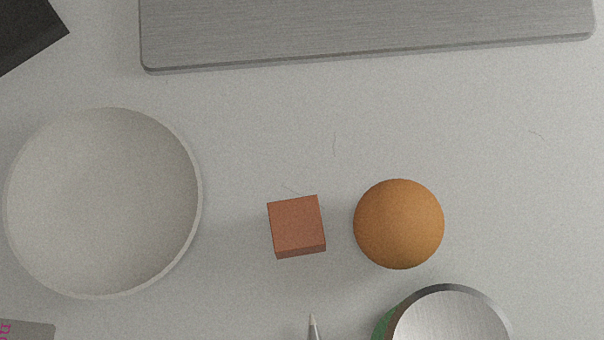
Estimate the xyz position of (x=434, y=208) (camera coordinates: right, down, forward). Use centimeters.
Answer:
(8.0, 2.3, 47.8)

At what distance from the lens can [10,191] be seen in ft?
1.671

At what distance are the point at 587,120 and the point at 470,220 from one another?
0.107m

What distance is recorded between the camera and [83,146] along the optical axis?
1.747ft

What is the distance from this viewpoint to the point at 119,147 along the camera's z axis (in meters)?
0.534

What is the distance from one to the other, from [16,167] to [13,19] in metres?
0.116

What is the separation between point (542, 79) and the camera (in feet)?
1.790

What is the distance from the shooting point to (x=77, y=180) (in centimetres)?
53.1

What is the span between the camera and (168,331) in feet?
1.676

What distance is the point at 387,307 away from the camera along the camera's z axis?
511mm

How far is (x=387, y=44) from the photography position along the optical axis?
1.775 ft

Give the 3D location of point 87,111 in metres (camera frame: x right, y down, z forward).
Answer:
(-0.140, -0.038, 0.521)

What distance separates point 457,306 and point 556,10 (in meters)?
0.253
